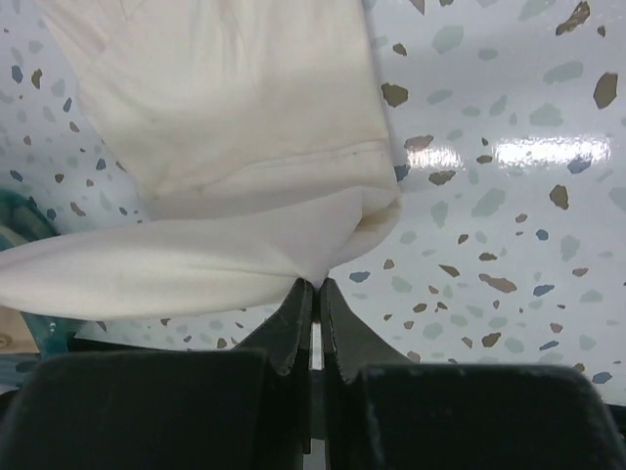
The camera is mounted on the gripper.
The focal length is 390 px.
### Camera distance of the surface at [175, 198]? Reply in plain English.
Relative to the camera, the surface at [175, 198] sits at a depth of 36.3 centimeters.

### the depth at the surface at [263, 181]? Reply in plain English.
The range from the camera to the surface at [263, 181] is 32.9 centimeters.

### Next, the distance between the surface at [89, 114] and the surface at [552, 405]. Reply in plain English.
Measured in 3D, the distance from the surface at [89, 114] to the surface at [552, 405] is 41.1 centimeters.

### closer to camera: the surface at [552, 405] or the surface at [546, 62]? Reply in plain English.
When the surface at [552, 405] and the surface at [546, 62] are compared by distance to the camera, the closer is the surface at [552, 405].

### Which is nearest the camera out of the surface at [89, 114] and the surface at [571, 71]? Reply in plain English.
In the comparison between the surface at [89, 114] and the surface at [571, 71], the closer to the camera is the surface at [571, 71].

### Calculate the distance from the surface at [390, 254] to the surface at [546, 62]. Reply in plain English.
The distance of the surface at [390, 254] from the surface at [546, 62] is about 17.3 centimeters.

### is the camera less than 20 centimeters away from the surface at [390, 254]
No.

